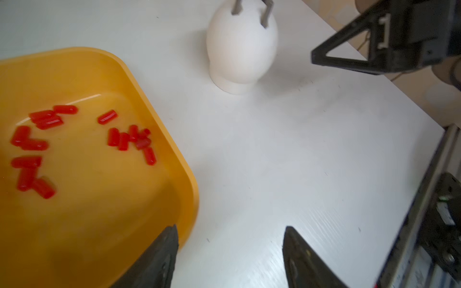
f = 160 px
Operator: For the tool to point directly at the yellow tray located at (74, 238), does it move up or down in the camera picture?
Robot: down
